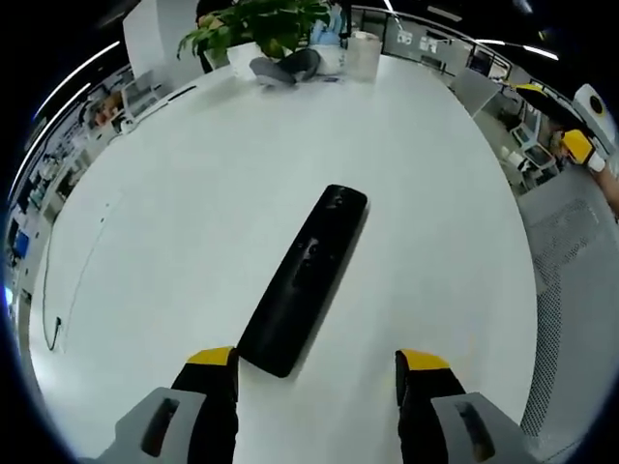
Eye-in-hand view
Prompt: Pick the farther one: the surface at (286, 173) or the surface at (450, 143).
Response: The surface at (450, 143) is further away.

Prompt: Give the depth of the surface at (484, 195) relative to the camera.
Response: Roughly 193 millimetres from the viewpoint.

Prompt: In this picture, how far from the camera is the surface at (380, 118)?
Response: 264 millimetres, roughly.

